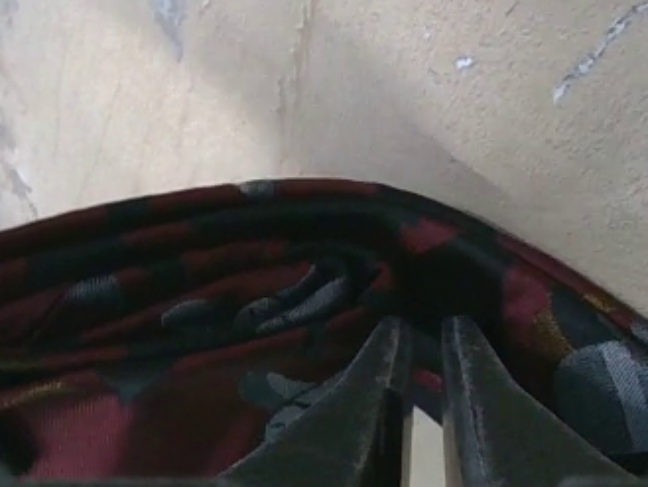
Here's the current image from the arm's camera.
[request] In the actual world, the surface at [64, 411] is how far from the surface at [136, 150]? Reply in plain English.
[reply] My estimate is 132 mm.
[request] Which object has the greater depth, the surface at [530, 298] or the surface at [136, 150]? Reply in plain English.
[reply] The surface at [136, 150], by depth.
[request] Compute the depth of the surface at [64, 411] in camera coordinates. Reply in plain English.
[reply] The depth is 132 mm.
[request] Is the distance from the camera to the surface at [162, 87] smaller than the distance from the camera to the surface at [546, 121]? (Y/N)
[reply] N
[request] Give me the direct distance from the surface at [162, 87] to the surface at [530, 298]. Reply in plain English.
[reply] I'd say 128 mm.
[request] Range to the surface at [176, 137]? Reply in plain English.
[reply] I'd say 231 mm.
